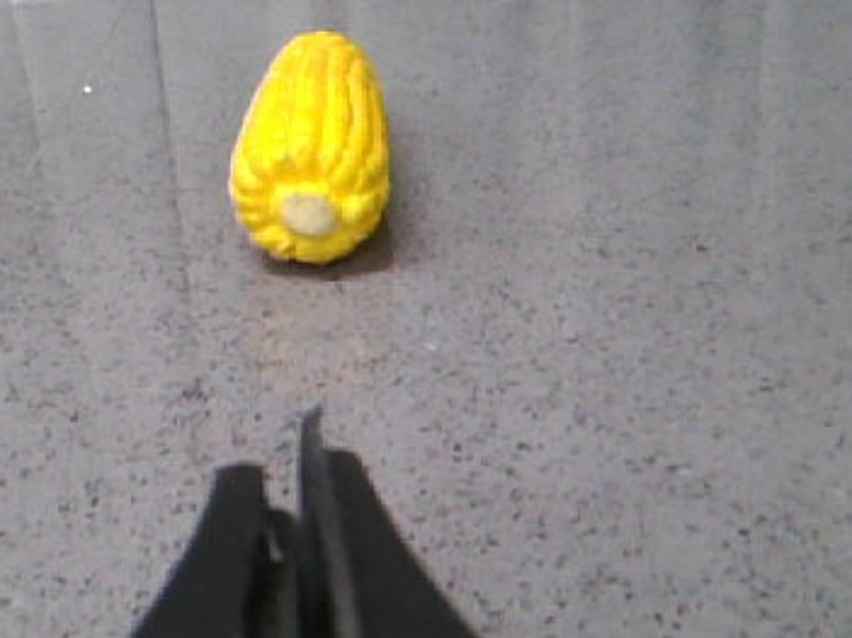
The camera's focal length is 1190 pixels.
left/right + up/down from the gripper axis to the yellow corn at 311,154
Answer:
Right 0.3 inches / down 1.4 inches.
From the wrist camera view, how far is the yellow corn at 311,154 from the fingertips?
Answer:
About 9.8 inches.
